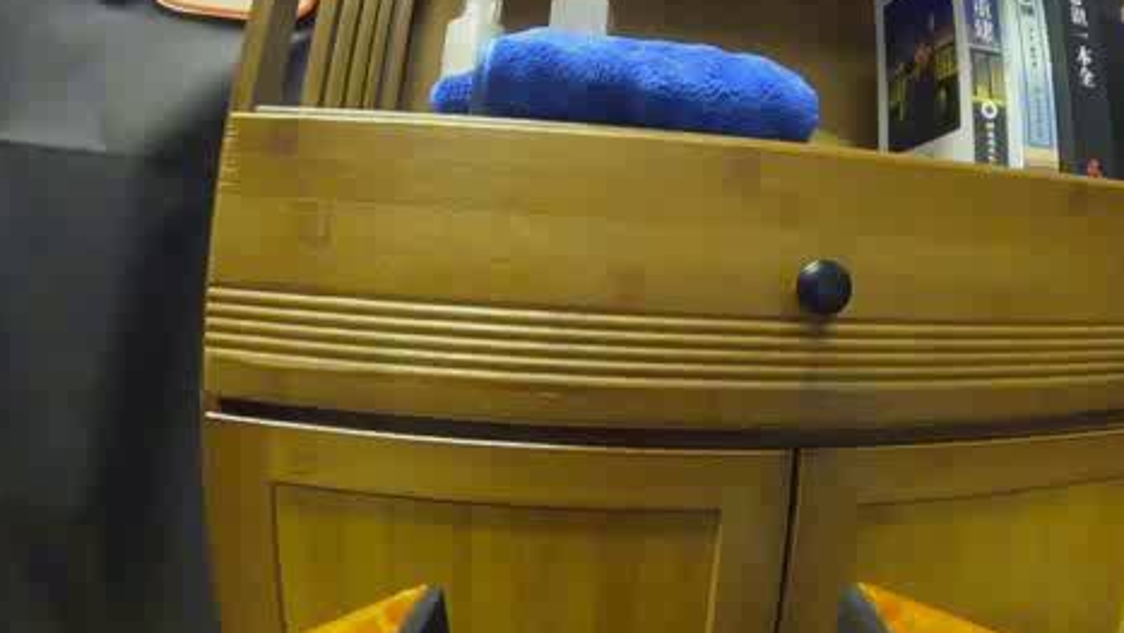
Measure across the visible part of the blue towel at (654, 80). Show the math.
Physical size ≈ 17.5 cm
Endpoints: (470, 65), (816, 94)
Size in pixels = √((816 - 470)² + (94 - 65)²) = 347 px
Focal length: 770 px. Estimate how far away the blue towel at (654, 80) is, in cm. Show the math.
Depth = focal length · physical size / size in pixels = 770 · 17.5 / 347 = 38.8 cm
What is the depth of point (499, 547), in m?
0.305
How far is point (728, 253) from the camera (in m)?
0.332
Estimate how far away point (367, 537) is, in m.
0.296
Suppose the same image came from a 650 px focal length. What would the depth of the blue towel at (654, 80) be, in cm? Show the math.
Depth = focal length · physical size / size in pixels = 650 · 17.5 / 347 = 32.8 cm
